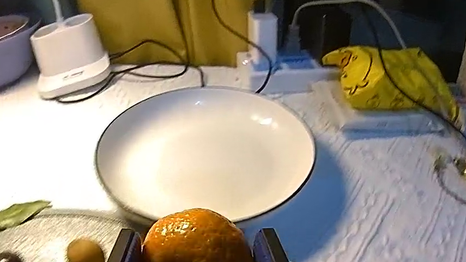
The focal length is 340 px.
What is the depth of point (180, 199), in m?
0.25
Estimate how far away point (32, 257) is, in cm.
21.3
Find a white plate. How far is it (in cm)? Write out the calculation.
Pixel: (229, 152)
Endpoints: (96, 153), (314, 156)
Apparent size = √((314 − 96)² + (156 − 153)²) = 218 px
Physical size ≈ 17.5 cm
Distance = focal length × physical size ÷ apparent size = 340 × 17.5 ÷ 218 = 27.3 cm
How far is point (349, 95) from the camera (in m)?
0.32
